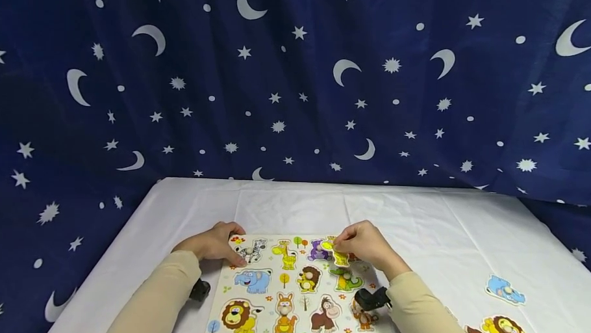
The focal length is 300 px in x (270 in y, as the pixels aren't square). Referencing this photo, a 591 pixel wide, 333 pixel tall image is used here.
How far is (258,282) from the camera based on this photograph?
581mm

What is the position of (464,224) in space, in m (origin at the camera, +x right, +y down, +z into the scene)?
(0.414, 0.156, 0.722)

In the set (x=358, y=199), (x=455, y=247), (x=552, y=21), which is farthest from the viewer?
(x=358, y=199)

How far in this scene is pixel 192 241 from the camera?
531 mm

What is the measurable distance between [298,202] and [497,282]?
459 millimetres

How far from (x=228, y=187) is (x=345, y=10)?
0.55 m

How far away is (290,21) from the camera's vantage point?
0.55m

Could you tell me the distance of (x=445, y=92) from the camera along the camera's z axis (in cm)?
61.6

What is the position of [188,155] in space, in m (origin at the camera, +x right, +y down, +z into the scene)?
(-0.272, -0.033, 0.786)

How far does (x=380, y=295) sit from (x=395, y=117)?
40.4 centimetres

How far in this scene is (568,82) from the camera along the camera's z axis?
50.5 centimetres

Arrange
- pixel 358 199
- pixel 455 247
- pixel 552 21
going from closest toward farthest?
1. pixel 552 21
2. pixel 455 247
3. pixel 358 199

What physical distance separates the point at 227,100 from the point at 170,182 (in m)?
0.31

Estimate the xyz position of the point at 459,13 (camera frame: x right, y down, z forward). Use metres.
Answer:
(0.304, -0.314, 0.508)

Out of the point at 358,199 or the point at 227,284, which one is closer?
the point at 227,284

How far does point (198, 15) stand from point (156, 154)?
392 millimetres

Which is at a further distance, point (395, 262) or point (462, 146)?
point (462, 146)

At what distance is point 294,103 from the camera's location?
0.68 meters

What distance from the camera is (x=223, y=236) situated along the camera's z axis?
59.0 cm

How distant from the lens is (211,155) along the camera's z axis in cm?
79.0

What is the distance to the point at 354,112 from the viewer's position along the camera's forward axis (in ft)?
2.22

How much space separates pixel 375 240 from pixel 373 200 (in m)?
0.28
